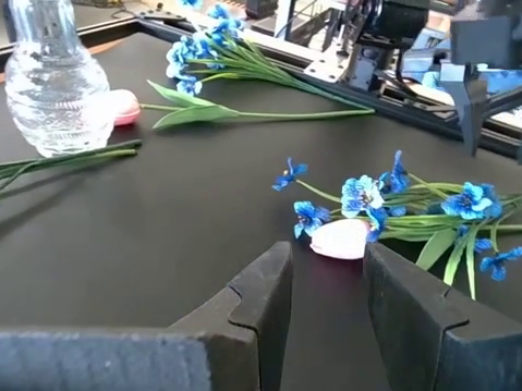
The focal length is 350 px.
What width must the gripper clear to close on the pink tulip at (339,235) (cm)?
3.9 cm or so.

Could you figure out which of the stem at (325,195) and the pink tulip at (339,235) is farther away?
The stem sits farther back.

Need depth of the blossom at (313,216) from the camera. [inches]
The camera is 11.0 in from the blossom at (313,216).

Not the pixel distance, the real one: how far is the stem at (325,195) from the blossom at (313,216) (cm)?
The distance is about 5.7 cm.

